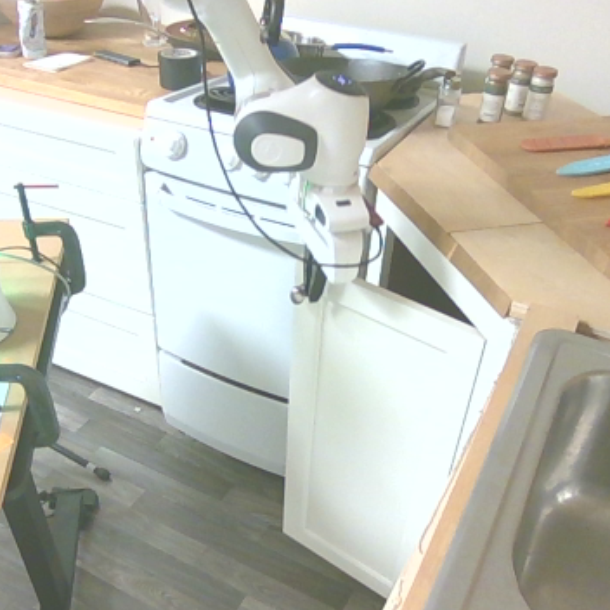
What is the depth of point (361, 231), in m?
0.940
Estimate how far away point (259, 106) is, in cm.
86.7
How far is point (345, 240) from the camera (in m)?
0.933
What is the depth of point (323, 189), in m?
0.933
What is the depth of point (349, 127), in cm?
87.8
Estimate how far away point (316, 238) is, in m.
1.002
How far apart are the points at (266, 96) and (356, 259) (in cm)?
24.6
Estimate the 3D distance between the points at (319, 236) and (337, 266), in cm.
6.6
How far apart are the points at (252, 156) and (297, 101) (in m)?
0.089
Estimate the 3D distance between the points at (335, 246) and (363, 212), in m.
0.060
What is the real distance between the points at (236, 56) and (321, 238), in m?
0.269
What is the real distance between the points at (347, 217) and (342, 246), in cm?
4.1
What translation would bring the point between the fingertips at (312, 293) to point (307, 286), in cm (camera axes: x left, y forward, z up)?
0.9, -1.5, 1.0
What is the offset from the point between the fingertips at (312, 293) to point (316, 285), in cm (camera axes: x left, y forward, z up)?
-0.5, -2.7, 1.1
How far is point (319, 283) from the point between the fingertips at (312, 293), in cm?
3.3
